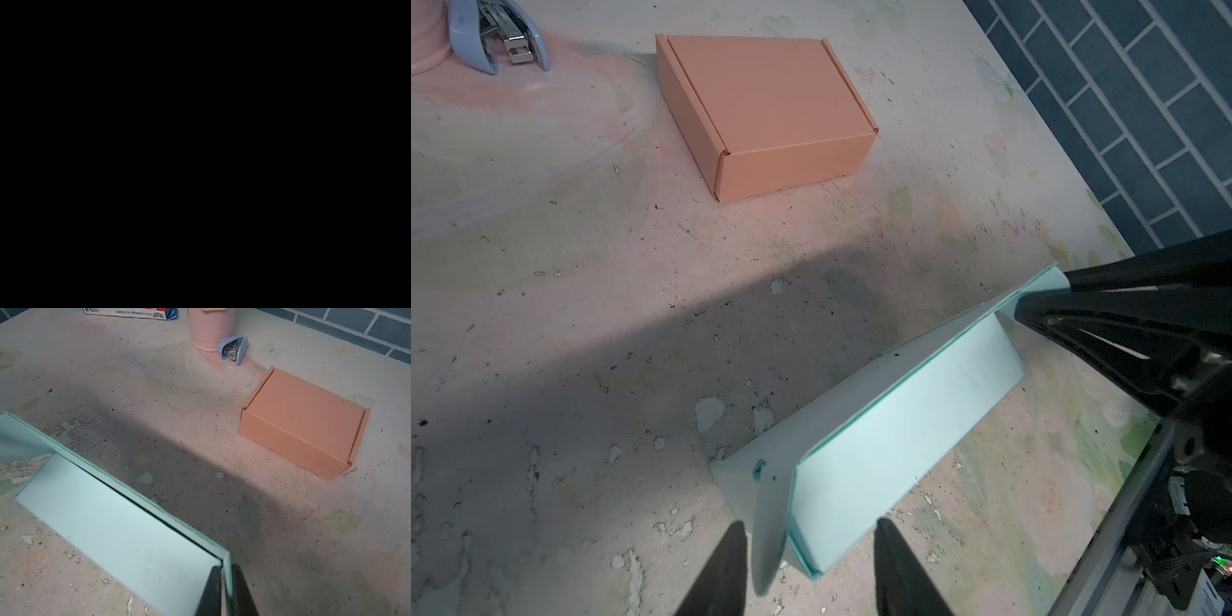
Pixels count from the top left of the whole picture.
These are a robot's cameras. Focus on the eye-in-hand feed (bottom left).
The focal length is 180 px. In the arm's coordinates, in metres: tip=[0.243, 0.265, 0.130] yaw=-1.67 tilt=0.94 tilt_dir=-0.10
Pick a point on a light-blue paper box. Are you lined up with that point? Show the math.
Light-blue paper box: at (119, 526)
Going straight down, the gripper lands at: (221, 571)
Offset right in the image ≈ -0.065 m
Offset up in the image ≈ 0.026 m
Image right, in the arm's axes = (cos(yaw), sin(yaw)) = (cos(-1.67), sin(-1.67)) = (-0.099, -0.995)
Image up, in the arm's axes = (-sin(yaw), cos(yaw)) = (0.995, -0.099)
Move = offset right × image right + offset up × image up = -0.065 × (-0.099, -0.995) + 0.026 × (0.995, -0.099) = (0.032, 0.062) m
New position = tip + move = (0.243, 0.265) + (0.032, 0.062) = (0.275, 0.327) m
Distance to move = √(0.032² + 0.062²) = 0.070 m
Lined up (within 0.02 m)? 0.070 ≥ 0.02, so no
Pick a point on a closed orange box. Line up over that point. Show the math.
Closed orange box: at (302, 422)
Going straight down, the gripper lands at: (221, 571)
Offset right in the image ≈ 0.109 m
Offset up in the image ≈ 0.165 m
Image right, in the arm's axes = (cos(yaw), sin(yaw)) = (cos(-1.67), sin(-1.67)) = (-0.099, -0.995)
Image up, in the arm's axes = (-sin(yaw), cos(yaw)) = (0.995, -0.099)
Move = offset right × image right + offset up × image up = 0.109 × (-0.099, -0.995) + 0.165 × (0.995, -0.099) = (0.153, -0.125) m
New position = tip + move = (0.243, 0.265) + (0.153, -0.125) = (0.396, 0.140) m
Distance to move = √(0.153² + (-0.125)²) = 0.198 m
Lined up before the move (within 0.02 m)? 0.198 ≥ 0.02, so no
